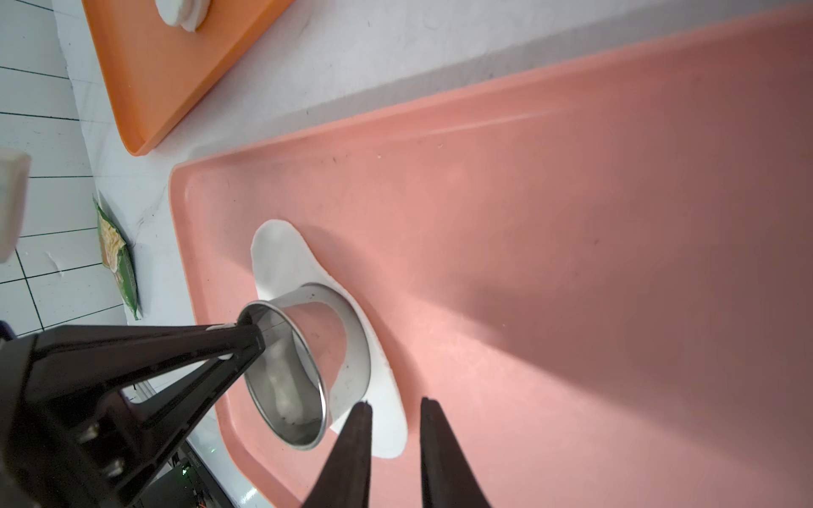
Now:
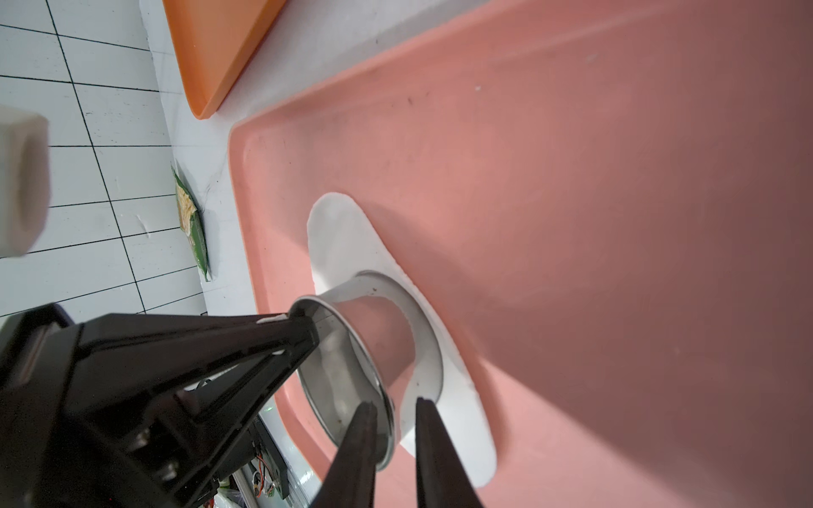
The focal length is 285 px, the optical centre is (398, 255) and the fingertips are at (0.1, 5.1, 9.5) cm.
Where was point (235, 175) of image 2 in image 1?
[176, 210]
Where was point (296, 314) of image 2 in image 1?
[243, 322]
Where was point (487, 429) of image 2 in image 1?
[401, 406]
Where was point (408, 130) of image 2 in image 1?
[334, 180]
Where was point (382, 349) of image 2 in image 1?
[320, 341]
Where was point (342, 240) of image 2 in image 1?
[284, 259]
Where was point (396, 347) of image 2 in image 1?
[331, 340]
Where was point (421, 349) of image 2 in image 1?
[351, 339]
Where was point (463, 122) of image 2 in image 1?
[372, 178]
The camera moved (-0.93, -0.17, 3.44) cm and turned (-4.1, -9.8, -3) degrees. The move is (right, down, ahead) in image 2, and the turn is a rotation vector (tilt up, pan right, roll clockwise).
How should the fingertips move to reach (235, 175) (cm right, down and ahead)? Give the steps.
In image 1: (176, 210)
Lens distortion: small
Without the rotation = (176, 210) rotated by (4.1, 9.8, 3) degrees = (246, 185)
Disparity in x = 246 − 235 = 11 px
Pixels from centre = 246 − 398 = -152 px
Depth = (focal length × move right − pixels from centre × move ahead) / disparity = (285 × (-0.93) − (-152) × 3.44) / 11 = (-265.05 − (-522.88)) / 11 = 257.83 / 11 = 23.4 cm
Right of the camera ≈ -13.3 cm
Down from the camera ≈ -6.2 cm
From the fingertips = (right, down, depth) − fingertips = (-13.3, -6.2, 23.4) − (0.1, 5.1, 9.5) = (-13.4, -11.3, 13.9) cm
Would closing now pinch that exact spot? no
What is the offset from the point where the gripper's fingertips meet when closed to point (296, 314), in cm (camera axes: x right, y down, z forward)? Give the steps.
In image 1: (243, 322)
Lens distortion: small, but non-square pixels can throw off triangulation
Depth by eye ≈ 13.1 cm
Right of the camera ≈ -4.7 cm
Down from the camera ≈ 2.5 cm
From the fingertips = (right, down, depth) − fingertips = (-4.7, 2.5, 13.1) − (0.1, 5.1, 9.5) = (-4.8, -2.6, 3.6) cm
Would closing now pinch that exact spot? no
